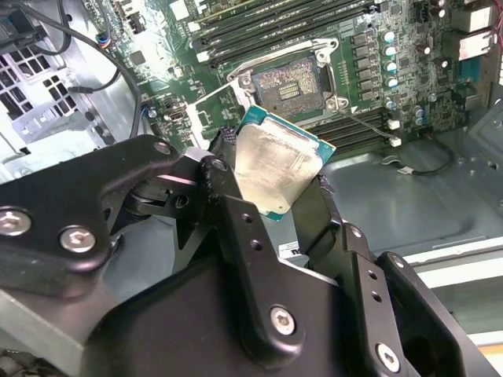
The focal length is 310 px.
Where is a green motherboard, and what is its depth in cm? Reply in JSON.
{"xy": [339, 67], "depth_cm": 28.0}
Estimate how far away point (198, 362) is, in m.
0.05
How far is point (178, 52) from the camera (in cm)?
27.6
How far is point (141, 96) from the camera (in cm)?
28.6
